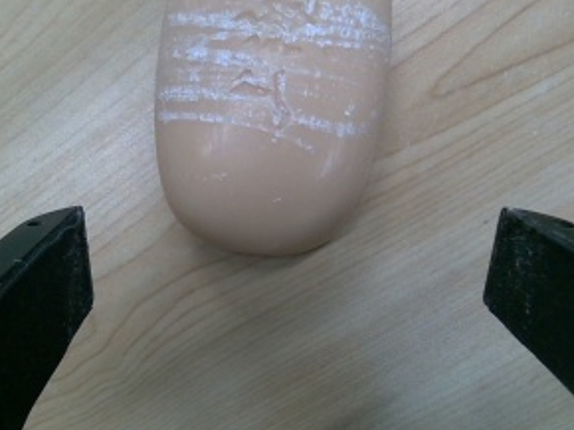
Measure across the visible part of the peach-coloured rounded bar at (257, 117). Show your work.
Physical span ≈ 5.4 cm
Opposite edges: (155, 117), (379, 117)
Span in the image = 379 - 155 = 224 px
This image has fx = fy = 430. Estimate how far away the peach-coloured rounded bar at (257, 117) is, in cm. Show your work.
Depth = focal length × physical span / span in the image = 430 × 5.4 / 224 = 10.4 cm
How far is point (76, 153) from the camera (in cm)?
13.2
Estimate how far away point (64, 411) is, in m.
0.139
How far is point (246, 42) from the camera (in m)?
0.099
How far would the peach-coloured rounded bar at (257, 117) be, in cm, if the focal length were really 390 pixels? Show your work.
Depth = focal length × physical span / span in the image = 390 × 5.4 / 224 = 9.4 cm
